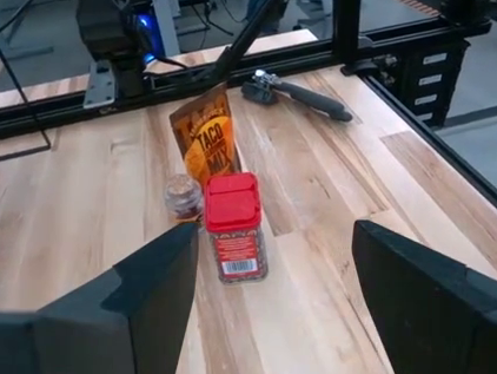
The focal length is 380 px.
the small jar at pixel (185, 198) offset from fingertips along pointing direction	25.2 cm
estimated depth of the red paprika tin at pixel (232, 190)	33.6 cm
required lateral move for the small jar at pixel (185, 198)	left
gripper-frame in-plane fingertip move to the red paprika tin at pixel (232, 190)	left 2.3 cm, then down 7.2 cm
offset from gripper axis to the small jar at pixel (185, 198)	left 7.1 cm, then down 9.7 cm
